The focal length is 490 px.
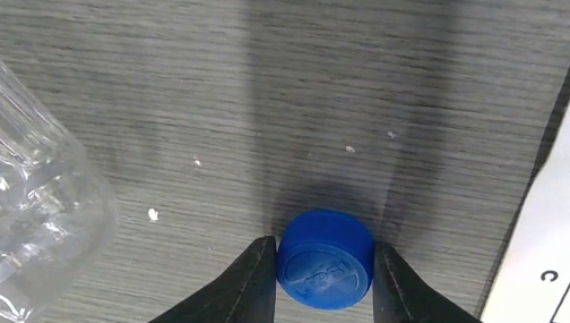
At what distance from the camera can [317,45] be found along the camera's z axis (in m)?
0.116

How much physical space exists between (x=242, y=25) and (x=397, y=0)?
1.42 inches

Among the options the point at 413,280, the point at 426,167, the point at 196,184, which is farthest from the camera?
the point at 196,184

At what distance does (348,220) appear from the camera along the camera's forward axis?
0.138m

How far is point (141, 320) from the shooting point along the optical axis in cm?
19.7

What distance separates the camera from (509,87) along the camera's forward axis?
10.9 centimetres

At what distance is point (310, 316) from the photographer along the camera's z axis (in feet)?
0.561

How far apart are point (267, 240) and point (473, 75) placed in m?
0.074

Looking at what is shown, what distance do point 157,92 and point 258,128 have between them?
28 mm

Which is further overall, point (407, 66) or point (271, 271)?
point (271, 271)

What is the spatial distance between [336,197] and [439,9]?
5.8 cm

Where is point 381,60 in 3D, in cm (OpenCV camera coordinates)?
(2.3, -2.3, 11.4)

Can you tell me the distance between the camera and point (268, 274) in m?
0.135

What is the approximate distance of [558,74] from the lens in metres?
0.104

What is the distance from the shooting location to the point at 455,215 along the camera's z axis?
0.132 m

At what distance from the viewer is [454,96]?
0.373 ft

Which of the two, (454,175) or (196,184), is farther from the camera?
(196,184)

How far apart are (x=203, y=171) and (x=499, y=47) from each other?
8.6 cm

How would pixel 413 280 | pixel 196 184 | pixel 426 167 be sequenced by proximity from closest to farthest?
pixel 413 280, pixel 426 167, pixel 196 184

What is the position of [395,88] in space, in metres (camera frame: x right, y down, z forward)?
(0.027, -0.017, 0.116)

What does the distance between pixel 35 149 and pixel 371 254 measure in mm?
98

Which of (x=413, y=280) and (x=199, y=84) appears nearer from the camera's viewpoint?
(x=413, y=280)

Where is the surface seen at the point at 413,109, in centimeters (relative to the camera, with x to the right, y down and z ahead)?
(3.1, -1.3, 11.8)
